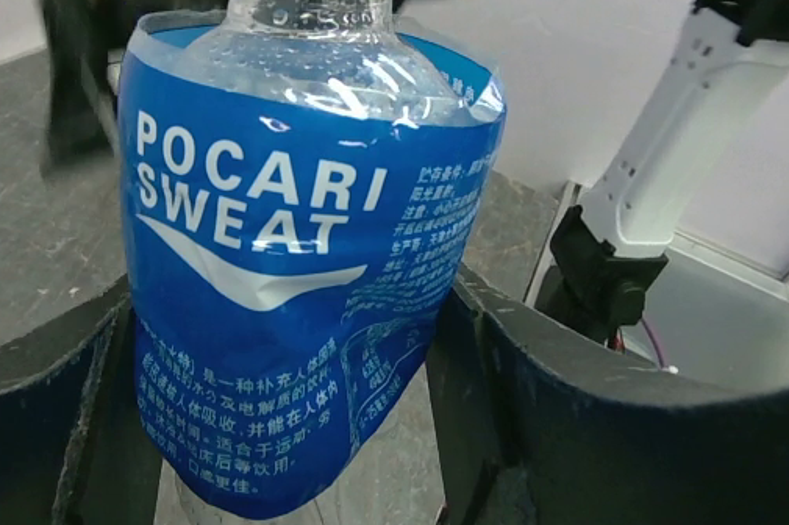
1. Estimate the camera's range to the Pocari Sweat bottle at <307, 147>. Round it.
7 cm.
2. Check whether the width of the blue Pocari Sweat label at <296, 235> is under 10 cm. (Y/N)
Y.
